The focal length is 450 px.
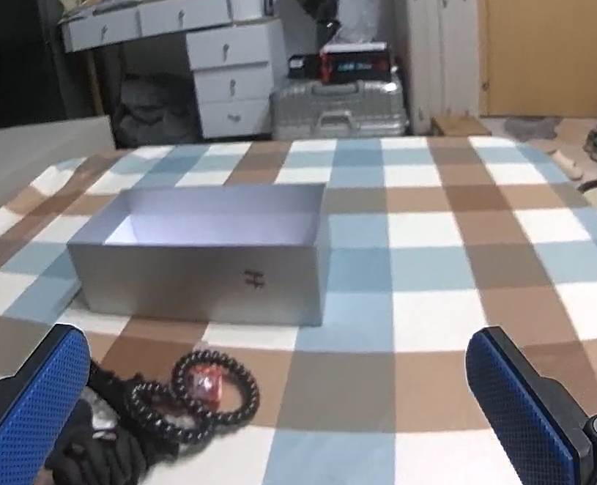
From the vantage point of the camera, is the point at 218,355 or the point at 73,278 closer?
the point at 218,355

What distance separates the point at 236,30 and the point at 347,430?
168.9 centimetres

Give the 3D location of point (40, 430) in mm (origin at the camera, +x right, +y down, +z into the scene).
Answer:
(-54, 41, 79)

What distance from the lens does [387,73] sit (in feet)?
4.68

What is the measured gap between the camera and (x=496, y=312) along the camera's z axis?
0.29m

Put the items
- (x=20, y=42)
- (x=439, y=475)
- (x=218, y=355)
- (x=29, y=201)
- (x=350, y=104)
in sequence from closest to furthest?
1. (x=439, y=475)
2. (x=218, y=355)
3. (x=29, y=201)
4. (x=350, y=104)
5. (x=20, y=42)

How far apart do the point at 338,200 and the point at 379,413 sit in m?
0.27

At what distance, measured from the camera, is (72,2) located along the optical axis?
1710 millimetres

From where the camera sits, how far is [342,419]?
23.1 centimetres

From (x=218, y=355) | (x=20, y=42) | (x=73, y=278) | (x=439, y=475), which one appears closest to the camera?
(x=439, y=475)

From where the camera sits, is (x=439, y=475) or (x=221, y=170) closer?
(x=439, y=475)

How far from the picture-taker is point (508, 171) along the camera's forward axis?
48.6 cm

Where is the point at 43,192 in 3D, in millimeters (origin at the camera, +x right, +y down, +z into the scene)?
(-356, -64, 557)

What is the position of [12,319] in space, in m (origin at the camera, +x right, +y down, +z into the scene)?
(-0.236, 0.070, 0.319)

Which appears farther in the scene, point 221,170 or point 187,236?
point 221,170

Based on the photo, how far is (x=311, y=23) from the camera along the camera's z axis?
1919 mm

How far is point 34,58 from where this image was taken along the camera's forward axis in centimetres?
171.0

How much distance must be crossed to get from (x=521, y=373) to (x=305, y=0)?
1.95 m

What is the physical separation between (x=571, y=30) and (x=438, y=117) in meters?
1.05

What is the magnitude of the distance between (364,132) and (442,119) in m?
0.33

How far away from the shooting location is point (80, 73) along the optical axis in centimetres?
189.2

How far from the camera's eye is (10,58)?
1727mm

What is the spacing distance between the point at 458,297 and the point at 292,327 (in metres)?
0.12
